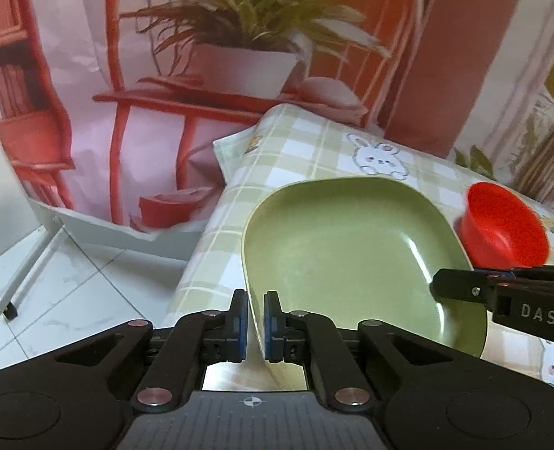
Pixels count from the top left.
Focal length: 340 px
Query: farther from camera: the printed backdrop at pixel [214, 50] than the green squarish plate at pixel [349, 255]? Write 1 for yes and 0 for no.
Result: 1
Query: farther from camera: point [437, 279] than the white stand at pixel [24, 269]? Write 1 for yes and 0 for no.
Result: 0
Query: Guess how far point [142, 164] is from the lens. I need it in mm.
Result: Around 536 mm
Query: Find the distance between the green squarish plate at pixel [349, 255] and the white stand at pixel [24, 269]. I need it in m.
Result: Around 0.865 m
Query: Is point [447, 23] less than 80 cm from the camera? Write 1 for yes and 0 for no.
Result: 1
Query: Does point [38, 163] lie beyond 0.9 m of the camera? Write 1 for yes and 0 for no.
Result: 0
